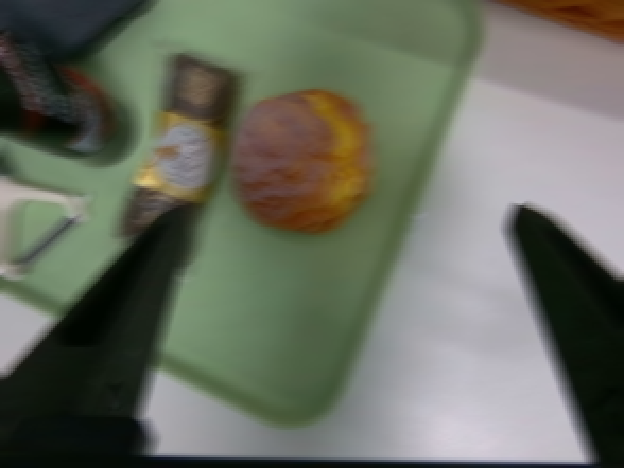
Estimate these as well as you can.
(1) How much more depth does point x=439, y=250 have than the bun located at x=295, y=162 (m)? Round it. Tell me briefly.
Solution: About 0.05 m.
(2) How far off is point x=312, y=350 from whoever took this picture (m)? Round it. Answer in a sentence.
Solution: The camera is 0.24 m from point x=312, y=350.
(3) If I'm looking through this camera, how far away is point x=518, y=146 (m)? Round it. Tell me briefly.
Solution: 0.24 m or so.
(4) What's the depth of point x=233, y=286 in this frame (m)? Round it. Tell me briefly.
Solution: 0.25 m, roughly.
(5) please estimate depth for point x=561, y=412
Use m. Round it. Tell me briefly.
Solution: Roughly 0.22 m.
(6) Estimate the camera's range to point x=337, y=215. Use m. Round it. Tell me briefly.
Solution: 0.22 m from the camera.
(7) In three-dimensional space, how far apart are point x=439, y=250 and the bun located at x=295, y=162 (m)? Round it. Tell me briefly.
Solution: Close to 0.10 m.
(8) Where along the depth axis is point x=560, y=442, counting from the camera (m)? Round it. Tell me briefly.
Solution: 0.22 m, roughly.
